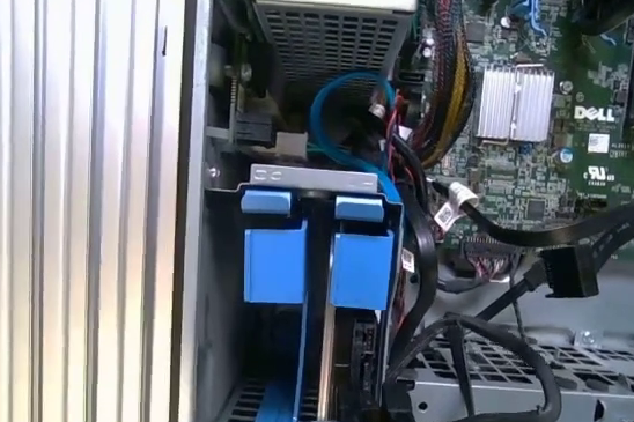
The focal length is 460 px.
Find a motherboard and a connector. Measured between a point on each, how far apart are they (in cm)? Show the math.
Motherboard: at (621, 141), depth: about 28.9 cm
Connector: at (569, 265), depth: about 12.1 cm
Offset across the image: about 14.4 cm
Depth offset = 28.9 - 12.1 = 16.8 cm
Total distance = sqrt(offset across the image^2 + depth offset^2) = sqrt(14.4^2 + 16.8^2) = 22.1 cm
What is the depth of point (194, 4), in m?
0.137
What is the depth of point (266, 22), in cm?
15.7
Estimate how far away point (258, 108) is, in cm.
18.6
